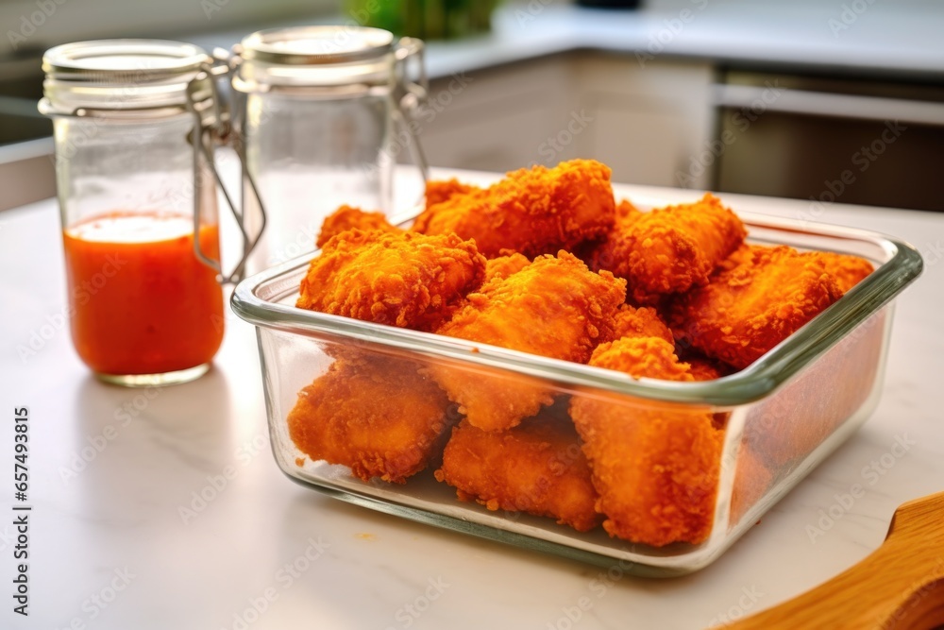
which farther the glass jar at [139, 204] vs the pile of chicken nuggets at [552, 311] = the glass jar
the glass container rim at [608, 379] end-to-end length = 217 mm
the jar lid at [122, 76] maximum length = 67 mm
